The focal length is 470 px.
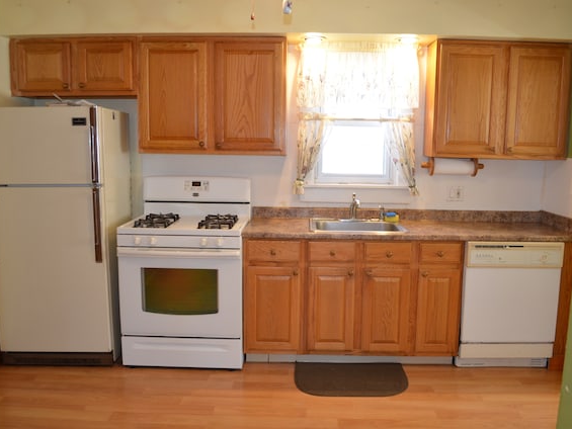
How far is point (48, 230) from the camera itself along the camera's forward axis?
296 centimetres

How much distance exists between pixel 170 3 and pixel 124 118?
0.83 meters

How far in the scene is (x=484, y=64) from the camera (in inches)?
120

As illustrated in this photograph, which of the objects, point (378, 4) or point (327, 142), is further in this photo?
point (327, 142)

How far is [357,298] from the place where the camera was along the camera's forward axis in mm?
2998

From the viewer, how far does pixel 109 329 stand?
10.0 feet

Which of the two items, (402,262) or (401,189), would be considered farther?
(401,189)

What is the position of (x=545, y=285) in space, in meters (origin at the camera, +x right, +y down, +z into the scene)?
(1.64, 0.45, 2.96)

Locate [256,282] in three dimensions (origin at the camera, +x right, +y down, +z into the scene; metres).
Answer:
(-0.18, 0.43, 3.00)

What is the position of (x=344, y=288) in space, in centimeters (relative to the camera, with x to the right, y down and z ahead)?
(37, 47, 299)

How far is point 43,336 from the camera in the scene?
10.0ft

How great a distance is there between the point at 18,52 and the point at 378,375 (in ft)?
10.3

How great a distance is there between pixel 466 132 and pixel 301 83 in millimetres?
1167

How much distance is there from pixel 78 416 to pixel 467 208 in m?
2.86

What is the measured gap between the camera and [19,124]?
286cm

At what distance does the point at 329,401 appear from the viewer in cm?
268

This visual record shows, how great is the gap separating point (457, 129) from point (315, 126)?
97 cm

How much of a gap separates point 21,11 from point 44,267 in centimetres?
163

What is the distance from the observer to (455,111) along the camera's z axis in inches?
122

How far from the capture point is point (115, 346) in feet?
10.3

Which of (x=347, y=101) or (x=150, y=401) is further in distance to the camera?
(x=347, y=101)
